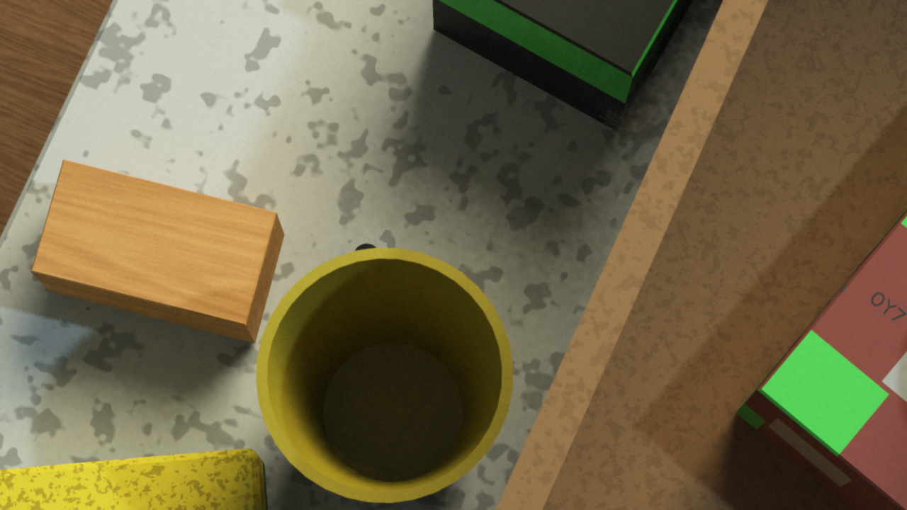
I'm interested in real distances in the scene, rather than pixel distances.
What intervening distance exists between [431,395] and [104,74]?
5.63 inches

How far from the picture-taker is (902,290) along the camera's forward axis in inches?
27.02

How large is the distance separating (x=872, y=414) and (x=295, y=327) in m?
0.162

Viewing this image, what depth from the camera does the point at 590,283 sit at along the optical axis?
29.35 inches

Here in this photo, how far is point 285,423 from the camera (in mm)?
662

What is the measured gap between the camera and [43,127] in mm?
1665

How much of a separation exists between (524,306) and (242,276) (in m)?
0.090

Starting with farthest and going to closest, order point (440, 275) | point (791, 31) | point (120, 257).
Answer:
point (791, 31) → point (120, 257) → point (440, 275)

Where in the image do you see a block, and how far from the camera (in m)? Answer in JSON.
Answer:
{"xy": [159, 251], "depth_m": 0.711}

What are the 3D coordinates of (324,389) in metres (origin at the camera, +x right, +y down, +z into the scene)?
(-0.039, 0.040, 0.732)

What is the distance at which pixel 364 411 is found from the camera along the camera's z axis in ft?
2.409

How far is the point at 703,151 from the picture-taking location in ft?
2.460

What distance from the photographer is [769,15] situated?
29.83 inches

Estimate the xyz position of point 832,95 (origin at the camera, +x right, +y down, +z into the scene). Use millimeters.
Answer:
(117, -49, 753)

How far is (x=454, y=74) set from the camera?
75.7 cm

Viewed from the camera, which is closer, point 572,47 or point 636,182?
point 572,47

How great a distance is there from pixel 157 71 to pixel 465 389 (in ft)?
0.459

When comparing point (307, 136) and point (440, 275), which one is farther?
point (307, 136)
